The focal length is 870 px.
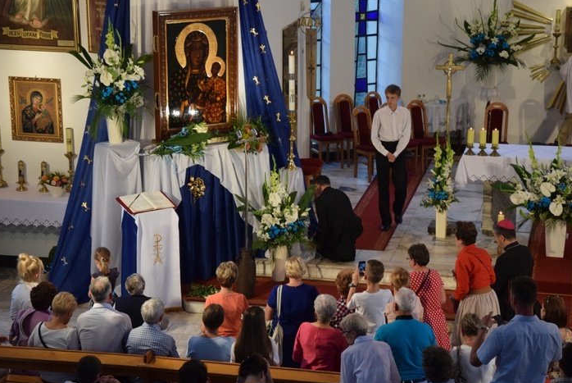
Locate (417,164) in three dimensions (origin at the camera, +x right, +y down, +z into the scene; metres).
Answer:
(2.10, -0.43, 13.83)

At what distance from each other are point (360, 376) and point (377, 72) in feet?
37.7

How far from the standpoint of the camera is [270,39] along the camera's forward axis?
11.5 meters

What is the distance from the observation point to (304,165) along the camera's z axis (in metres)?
11.4

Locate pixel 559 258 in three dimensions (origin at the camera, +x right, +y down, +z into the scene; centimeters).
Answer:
(289, 71, 915)

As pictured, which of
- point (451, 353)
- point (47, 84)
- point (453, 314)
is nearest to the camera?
point (451, 353)

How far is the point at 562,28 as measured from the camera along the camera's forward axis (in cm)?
1445

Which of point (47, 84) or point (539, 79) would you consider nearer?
point (47, 84)

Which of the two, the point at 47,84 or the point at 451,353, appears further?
the point at 47,84

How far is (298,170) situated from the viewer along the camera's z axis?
30.8ft

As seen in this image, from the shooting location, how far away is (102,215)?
8.56 m

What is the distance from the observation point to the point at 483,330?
5.32 metres

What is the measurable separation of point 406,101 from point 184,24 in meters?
7.35

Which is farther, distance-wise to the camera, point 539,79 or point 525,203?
point 539,79

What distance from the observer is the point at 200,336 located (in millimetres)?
5621

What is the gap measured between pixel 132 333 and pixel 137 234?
2513 millimetres

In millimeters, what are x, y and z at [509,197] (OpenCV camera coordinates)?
(2532, 65, 9820)

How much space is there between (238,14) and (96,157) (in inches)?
83.1

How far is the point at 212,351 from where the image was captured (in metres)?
5.57

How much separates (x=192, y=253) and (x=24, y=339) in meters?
3.09

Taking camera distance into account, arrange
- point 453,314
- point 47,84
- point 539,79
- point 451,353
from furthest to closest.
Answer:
point 539,79 → point 47,84 → point 453,314 → point 451,353

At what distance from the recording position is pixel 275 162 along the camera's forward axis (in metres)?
9.41

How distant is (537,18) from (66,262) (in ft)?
30.6
